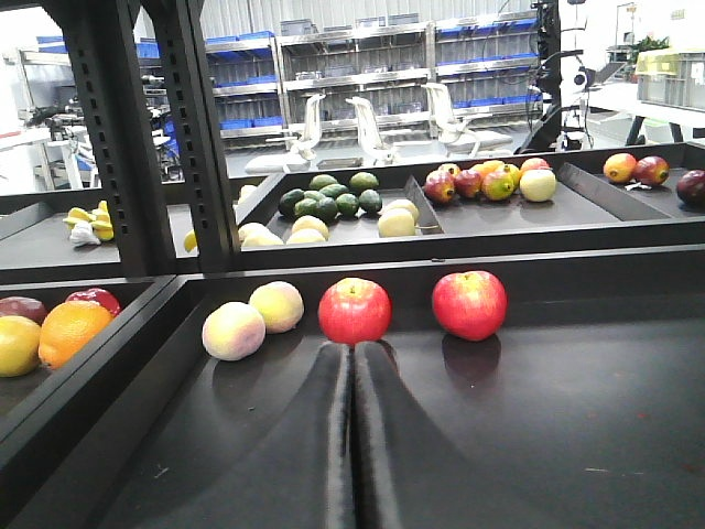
> What distance is the point at (673,104) from the camera at?
A. 222 centimeters
B. 126 centimeters
C. 391 centimeters
D. 72 centimeters
A. 222 centimeters
> Along the viewing direction, how far away is the point at (464,216)?
A. 13 centimeters
B. 60 centimeters
C. 128 centimeters
D. 28 centimeters
C. 128 centimeters
> If you stretched a string from the point at (464,216) straight to the point at (425,212), how long would it be?
A. 21 centimeters
B. 8 centimeters
C. 5 centimeters
D. 13 centimeters
D. 13 centimeters
> What distance separates the point at (208,202) from the point at (577,207)?
A. 86 centimeters
B. 133 centimeters
A. 86 centimeters
> From where this photo was taken, how far away is the point at (657,172)?
A. 132 centimeters
B. 76 centimeters
C. 25 centimeters
D. 43 centimeters
A. 132 centimeters
> Quick one: the point at (208,202) nearer the lens than the point at (577,207)?
A. Yes
B. No
A. Yes
> Given the point at (53,388) and the point at (425,212), return the one closer to the camera.
A. the point at (425,212)
B. the point at (53,388)
B. the point at (53,388)
